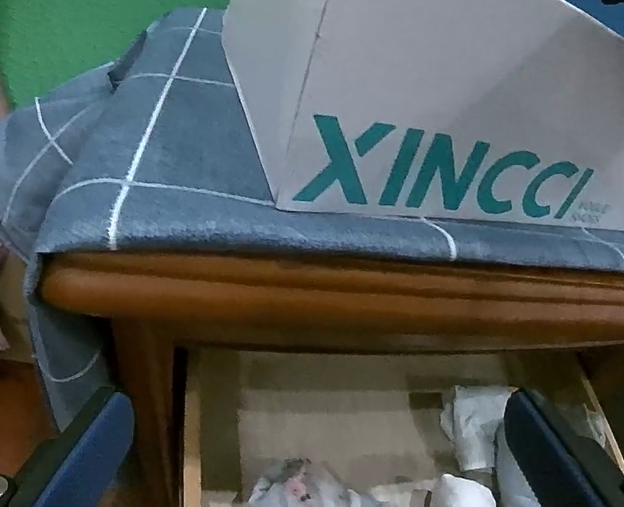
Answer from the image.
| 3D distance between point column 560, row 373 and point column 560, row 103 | 316 mm |
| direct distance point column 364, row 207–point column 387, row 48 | 67 mm |
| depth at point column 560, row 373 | 380 mm |
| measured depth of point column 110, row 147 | 174 mm |
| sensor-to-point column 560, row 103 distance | 163 mm |
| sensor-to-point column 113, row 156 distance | 170 mm |
